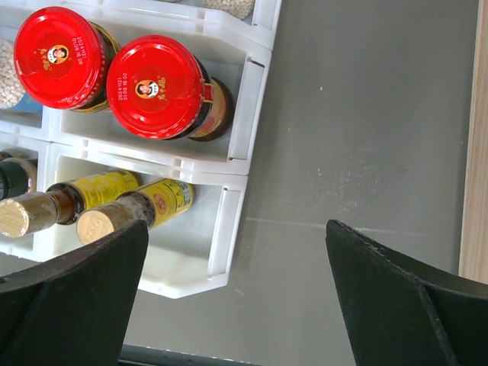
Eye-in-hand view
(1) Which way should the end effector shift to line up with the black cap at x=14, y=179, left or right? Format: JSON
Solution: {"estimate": "left"}
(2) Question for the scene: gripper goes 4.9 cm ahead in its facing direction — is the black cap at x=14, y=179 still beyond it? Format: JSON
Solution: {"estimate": true}
